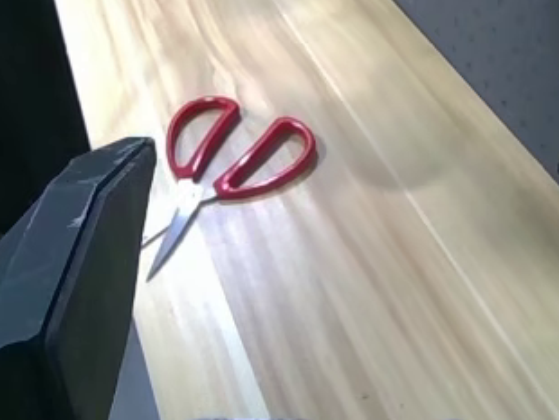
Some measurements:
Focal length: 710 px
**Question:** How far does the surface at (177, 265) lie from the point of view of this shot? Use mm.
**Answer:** 452 mm

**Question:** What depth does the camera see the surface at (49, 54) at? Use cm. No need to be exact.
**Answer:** 101 cm

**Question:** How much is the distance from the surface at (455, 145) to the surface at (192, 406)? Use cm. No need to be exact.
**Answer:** 26 cm

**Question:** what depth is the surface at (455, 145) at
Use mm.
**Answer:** 512 mm

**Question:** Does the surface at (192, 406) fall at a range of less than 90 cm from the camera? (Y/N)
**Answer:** Y

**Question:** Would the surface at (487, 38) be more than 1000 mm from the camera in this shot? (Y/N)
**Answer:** N

